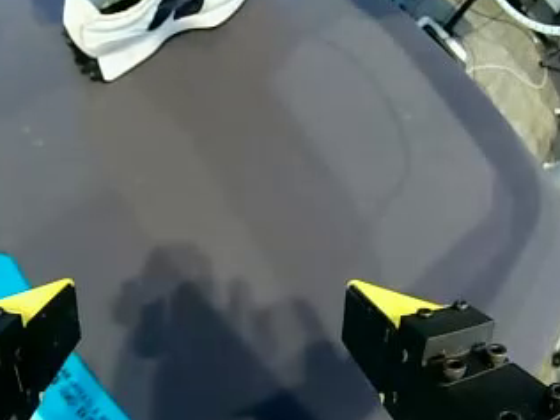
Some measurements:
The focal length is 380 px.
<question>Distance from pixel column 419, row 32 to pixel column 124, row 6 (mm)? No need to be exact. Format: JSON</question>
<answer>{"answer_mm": 435}</answer>
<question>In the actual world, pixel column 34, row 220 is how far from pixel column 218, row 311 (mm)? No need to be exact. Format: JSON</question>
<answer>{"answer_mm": 219}</answer>
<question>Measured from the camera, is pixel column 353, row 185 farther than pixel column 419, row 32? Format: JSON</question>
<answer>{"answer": false}</answer>
